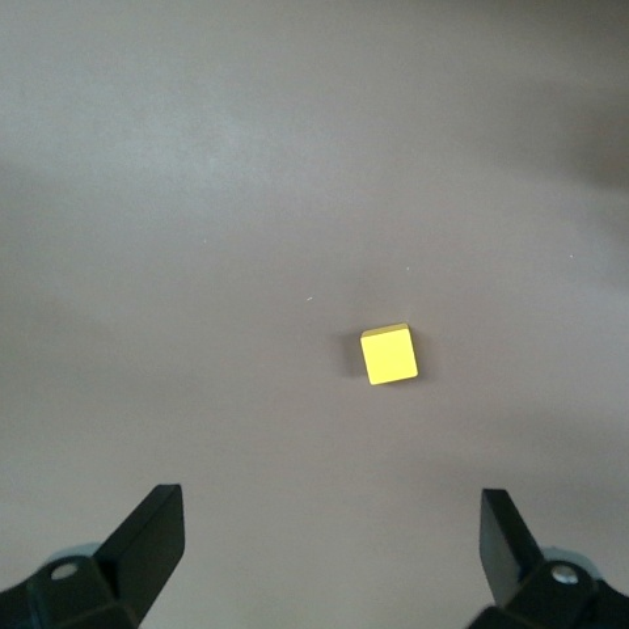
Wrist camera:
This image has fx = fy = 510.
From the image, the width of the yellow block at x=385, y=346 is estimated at 5.0 cm.
